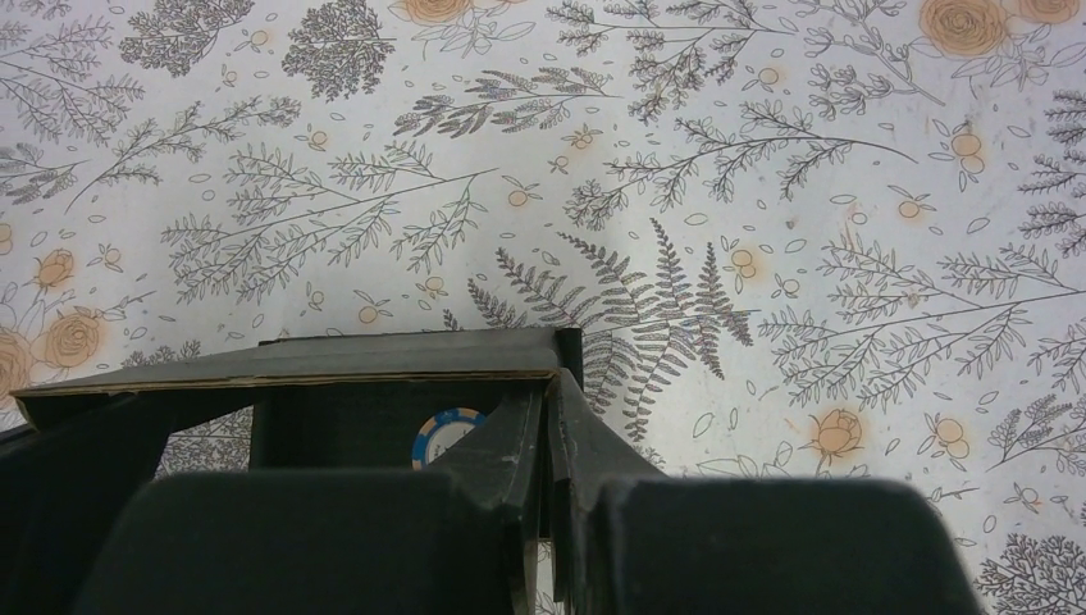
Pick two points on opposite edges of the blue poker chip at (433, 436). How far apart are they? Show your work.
Real size: about 3.2 cm
Edge pixels: (411, 454), (471, 408)
Size in the image = sqrt((471 - 411)^2 + (454 - 408)^2) = 76 px
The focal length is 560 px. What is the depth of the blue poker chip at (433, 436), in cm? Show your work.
Depth = focal length * real size / size in the image = 560 * 3.2 / 76 = 23.6 cm
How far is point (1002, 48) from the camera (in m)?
0.259
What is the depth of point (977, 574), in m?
0.214
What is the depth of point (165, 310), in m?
0.263
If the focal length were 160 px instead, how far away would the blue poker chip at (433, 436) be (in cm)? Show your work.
Depth = focal length * real size / size in the image = 160 * 3.2 / 76 = 6.7 cm
